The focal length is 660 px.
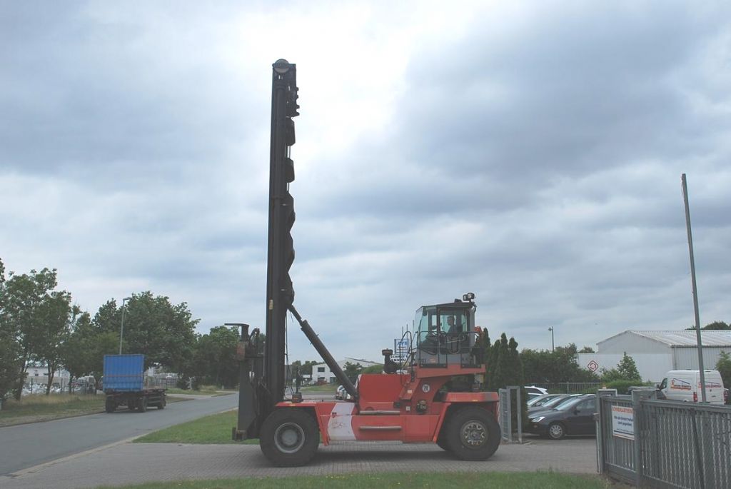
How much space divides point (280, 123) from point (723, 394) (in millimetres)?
25183

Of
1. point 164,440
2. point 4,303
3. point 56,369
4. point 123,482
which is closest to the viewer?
point 123,482

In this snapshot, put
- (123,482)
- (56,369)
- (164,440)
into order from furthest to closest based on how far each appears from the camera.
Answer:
(56,369)
(164,440)
(123,482)

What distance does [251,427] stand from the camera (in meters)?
14.1

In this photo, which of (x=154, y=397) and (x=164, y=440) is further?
(x=154, y=397)

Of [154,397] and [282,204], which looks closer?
[282,204]

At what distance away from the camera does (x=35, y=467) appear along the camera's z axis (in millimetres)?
14539

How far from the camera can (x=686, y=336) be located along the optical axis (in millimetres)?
61312

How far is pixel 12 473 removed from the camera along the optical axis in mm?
13688

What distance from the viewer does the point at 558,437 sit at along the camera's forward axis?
2045 centimetres

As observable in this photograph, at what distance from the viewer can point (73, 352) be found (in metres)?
44.3

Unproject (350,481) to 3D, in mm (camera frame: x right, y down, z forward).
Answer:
(-242, 3911, 10938)

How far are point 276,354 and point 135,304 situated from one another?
50.0 metres

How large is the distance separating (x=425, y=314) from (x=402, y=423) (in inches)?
100

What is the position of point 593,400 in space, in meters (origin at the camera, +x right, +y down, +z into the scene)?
(7.11, 4.88, 20.67)

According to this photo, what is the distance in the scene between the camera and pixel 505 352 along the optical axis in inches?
884

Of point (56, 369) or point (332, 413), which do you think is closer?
point (332, 413)

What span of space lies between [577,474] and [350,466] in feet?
14.5

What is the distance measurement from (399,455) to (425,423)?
60.9 inches

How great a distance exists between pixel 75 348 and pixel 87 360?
11.5 feet

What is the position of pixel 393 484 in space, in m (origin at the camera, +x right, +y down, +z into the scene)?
(0.46, 3.87, 10.70)

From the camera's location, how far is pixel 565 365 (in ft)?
177

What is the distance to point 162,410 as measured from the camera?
4025 centimetres
